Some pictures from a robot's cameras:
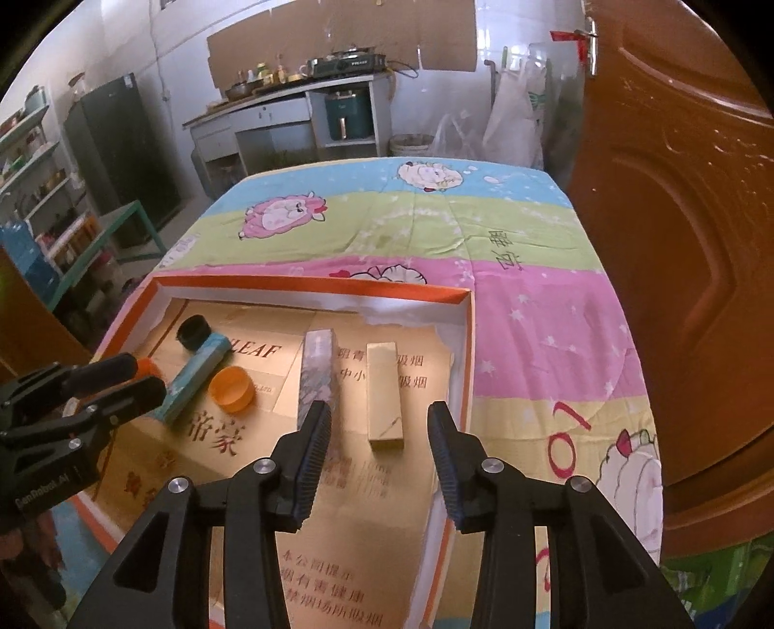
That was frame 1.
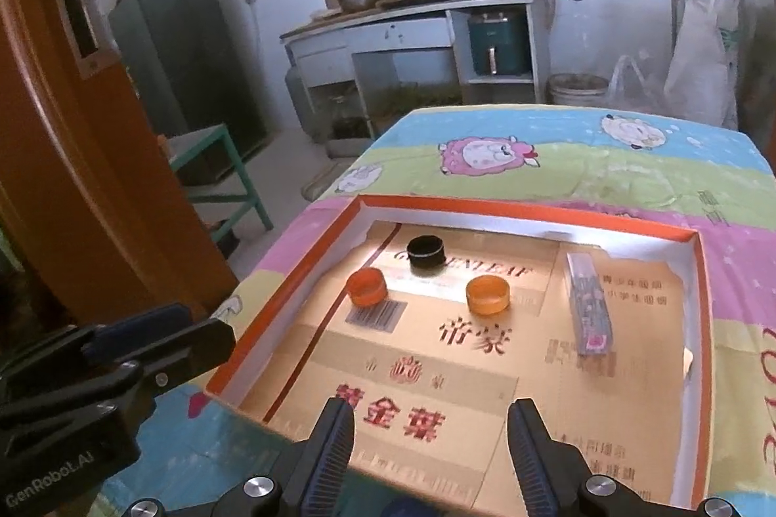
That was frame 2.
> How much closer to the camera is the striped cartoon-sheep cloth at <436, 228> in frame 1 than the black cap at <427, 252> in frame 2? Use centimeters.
4.9 cm.
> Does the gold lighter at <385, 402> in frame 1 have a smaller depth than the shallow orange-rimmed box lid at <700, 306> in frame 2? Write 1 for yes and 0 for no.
1
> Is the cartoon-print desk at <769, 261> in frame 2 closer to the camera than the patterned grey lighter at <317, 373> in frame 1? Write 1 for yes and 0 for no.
0
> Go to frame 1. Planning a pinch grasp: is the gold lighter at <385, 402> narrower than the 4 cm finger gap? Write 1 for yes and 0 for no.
1
